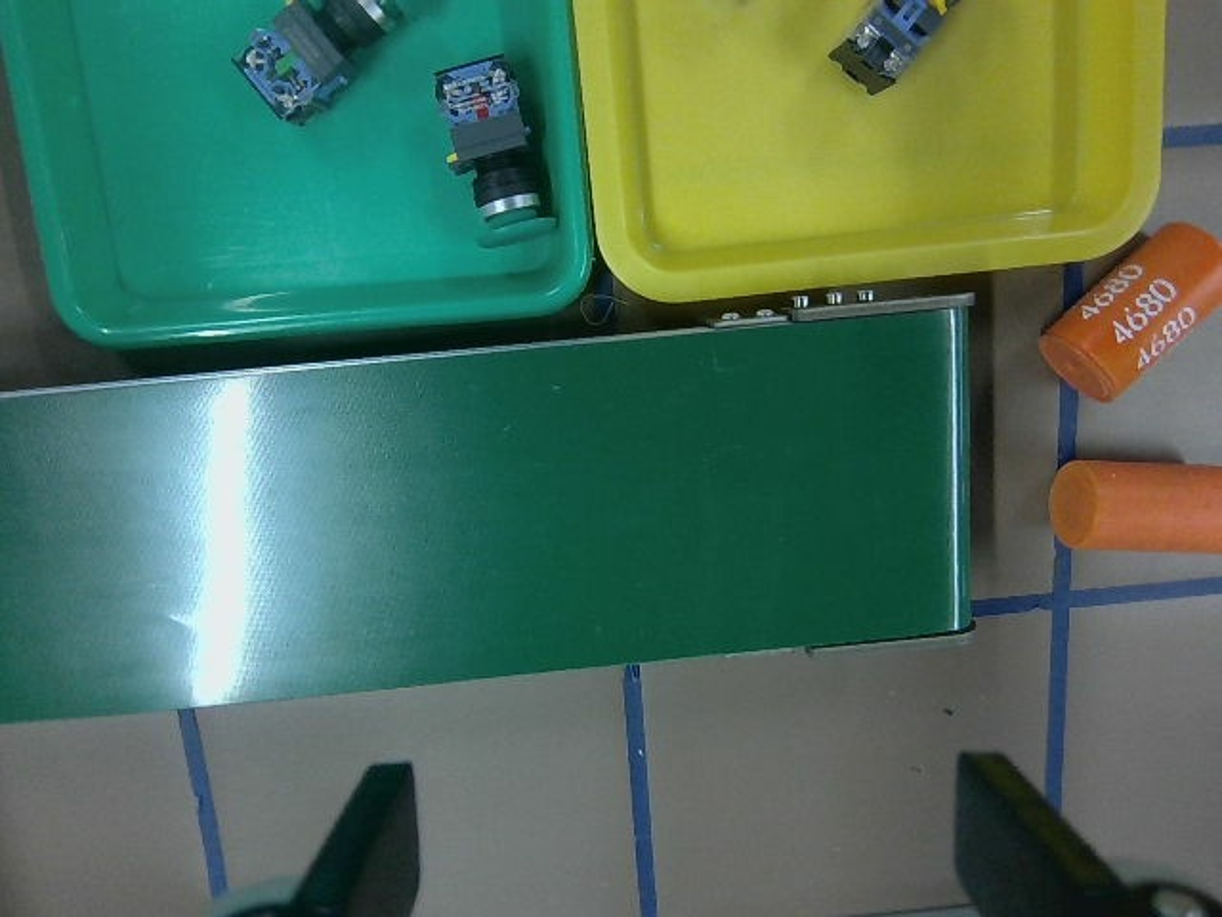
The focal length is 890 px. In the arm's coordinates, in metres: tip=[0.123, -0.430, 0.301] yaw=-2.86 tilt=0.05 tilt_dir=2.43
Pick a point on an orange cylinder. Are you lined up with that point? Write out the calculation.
Orange cylinder: at (1135, 316)
Going straight down, the gripper lands at: (628, 509)
Gap right in the picture ≈ 0.239 m
Gap up in the picture ≈ 0.079 m
Picture right, in the arm's axes = (cos(yaw), sin(yaw)) = (cos(-2.86), sin(-2.86)) = (-0.961, -0.278)
Picture up, in the arm's axes = (-sin(yaw), cos(yaw)) = (0.278, -0.961)
Move = gap right × picture right + gap up × picture up = 0.239 × (-0.961, -0.278) + 0.079 × (0.278, -0.961) = (-0.208, -0.142) m
Goal = tip + move = (0.123, -0.430) + (-0.208, -0.142) = (-0.085, -0.572) m
Distance to move = √((-0.208)² + (-0.142)²) = 0.252 m
Lined up (within 0.02 m)? 0.252 ≥ 0.02, so no
